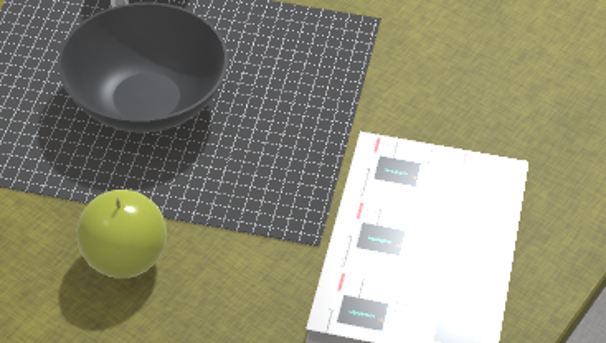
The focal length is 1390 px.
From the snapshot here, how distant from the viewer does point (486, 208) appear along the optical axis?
1.19 m

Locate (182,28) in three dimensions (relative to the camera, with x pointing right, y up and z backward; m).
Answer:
(-0.112, 0.132, -1.299)

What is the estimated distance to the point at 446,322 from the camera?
3.629ft

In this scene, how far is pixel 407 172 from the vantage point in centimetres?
121.1

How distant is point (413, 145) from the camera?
4.040 feet

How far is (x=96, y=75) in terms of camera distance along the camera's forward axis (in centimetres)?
128.7

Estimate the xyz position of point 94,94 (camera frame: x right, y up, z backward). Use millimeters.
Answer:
(-189, 70, -1274)

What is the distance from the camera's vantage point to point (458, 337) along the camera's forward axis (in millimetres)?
1097

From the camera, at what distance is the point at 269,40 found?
134.1 cm

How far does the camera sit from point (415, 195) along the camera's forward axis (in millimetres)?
1193

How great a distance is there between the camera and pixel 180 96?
1.28 meters
